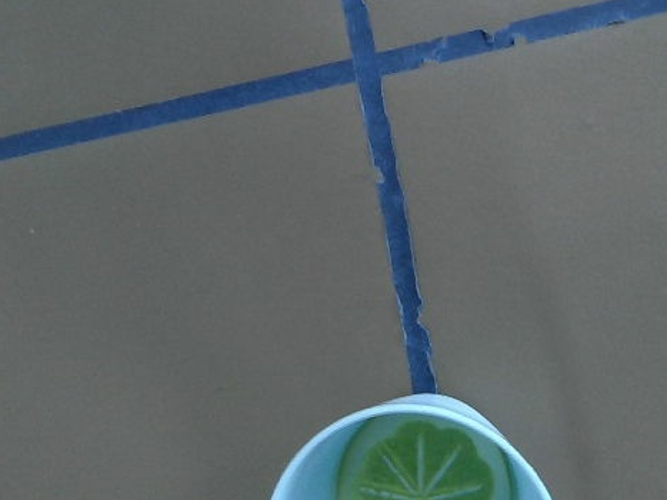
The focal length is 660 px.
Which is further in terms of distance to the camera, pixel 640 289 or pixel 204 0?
pixel 204 0

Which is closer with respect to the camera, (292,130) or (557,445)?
(557,445)

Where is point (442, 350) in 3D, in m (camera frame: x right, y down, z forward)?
(0.041, 0.038, 0.250)

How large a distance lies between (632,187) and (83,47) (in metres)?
0.230

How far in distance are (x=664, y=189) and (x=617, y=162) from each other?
2.0 centimetres

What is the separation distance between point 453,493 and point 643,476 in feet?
0.239

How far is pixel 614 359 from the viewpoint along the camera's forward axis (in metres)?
0.238

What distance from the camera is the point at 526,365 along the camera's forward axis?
0.244 meters

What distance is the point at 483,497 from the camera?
22.0 centimetres

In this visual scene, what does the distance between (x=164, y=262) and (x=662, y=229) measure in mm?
193

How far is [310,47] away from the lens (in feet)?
0.874

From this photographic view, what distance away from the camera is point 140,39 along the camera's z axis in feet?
0.920

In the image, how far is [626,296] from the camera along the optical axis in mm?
238

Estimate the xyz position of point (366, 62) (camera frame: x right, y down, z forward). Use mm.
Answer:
(13, -75, 262)

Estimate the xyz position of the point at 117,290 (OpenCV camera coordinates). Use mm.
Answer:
(-88, 17, 276)

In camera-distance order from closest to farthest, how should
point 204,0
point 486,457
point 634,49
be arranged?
point 486,457 → point 634,49 → point 204,0

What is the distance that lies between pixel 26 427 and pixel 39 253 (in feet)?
0.235

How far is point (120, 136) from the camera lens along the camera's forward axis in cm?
28.0

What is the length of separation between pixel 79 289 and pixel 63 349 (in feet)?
0.083

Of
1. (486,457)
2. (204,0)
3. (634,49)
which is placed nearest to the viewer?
(486,457)

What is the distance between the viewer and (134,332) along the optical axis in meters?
0.274

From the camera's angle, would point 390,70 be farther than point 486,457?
Yes

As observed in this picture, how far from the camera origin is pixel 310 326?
0.854 feet
